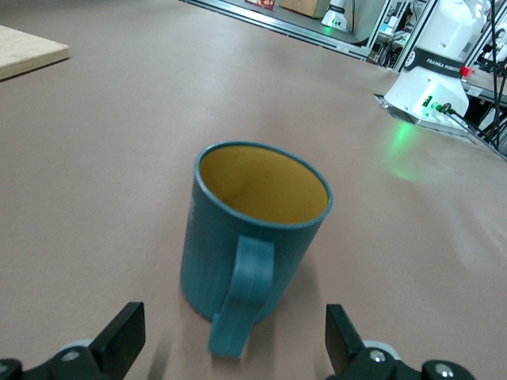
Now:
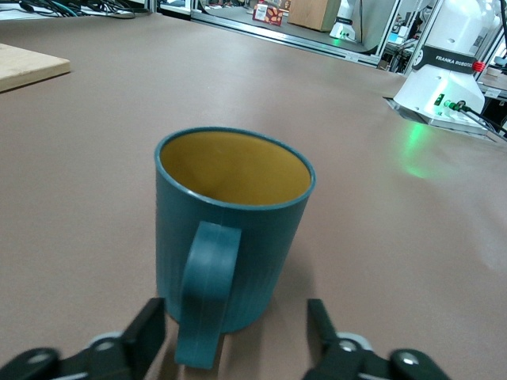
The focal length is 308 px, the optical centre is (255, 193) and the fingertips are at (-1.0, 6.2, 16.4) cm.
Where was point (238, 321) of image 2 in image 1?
[257, 316]
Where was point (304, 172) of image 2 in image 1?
[321, 189]
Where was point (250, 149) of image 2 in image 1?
[270, 162]
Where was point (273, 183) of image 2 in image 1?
[289, 193]
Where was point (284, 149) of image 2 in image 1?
[302, 164]
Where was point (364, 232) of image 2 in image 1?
[358, 232]
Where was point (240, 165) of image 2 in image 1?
[259, 175]
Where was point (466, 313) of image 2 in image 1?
[446, 307]
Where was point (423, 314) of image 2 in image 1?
[410, 309]
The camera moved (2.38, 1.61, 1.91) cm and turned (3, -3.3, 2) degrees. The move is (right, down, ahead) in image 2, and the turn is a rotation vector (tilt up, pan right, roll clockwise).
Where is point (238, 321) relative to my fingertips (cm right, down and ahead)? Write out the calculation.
In image 1: (257, 316)
Lens distortion: small
Corrected for the turn = (257, 316) rotated by (-3, 3.3, -2) degrees = (280, 335)
Disparity in x = 280 - 238 = 42 px
Pixels from centre = 280 - 255 = 25 px
Depth = (focal length × move right - pixels from centre × move ahead) / disparity = (308 × 2.38 - 25 × 1.91) / 42 = (733.04 - 47.75) / 42 = 685.29 / 42 = 16.3 cm
Right of the camera = (x - centre x) × depth / focal length = (238 - 255) × 16.3 / 308 = -0.9 cm
Down from the camera = (y - centre y) × depth / focal length = (321 - 193) × 16.3 / 308 = 6.8 cm
From the fingertips = (right, down, depth) - fingertips = (-0.9, 6.8, 16.3) - (-1.0, 6.2, 16.4) = (0.1, 0.6, -0.1) cm
Would closing now pinch that exact spot? yes
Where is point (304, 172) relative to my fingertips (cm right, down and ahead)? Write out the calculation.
In image 1: (321, 189)
Lens distortion: small
Corrected for the turn = (321, 189) rotated by (-3, 3.3, -2) degrees = (340, 203)
Disparity in x = 340 - 304 = 36 px
Pixels from centre = 340 - 255 = 85 px
Depth = (focal length × move right - pixels from centre × move ahead) / disparity = (308 × 2.38 - 85 × 1.91) / 36 = (733.04 - 162.35) / 36 = 570.69 / 36 = 15.9 cm
Right of the camera = (x - centre x) × depth / focal length = (304 - 255) × 15.9 / 308 = 2.5 cm
Down from the camera = (y - centre y) × depth / focal length = (172 - 193) × 15.9 / 308 = -1.1 cm
From the fingertips = (right, down, depth) - fingertips = (2.5, -1.1, 15.9) - (-1.0, 6.2, 16.4) = (3.5, -7.3, -0.5) cm
Would closing now pinch that exact spot? no
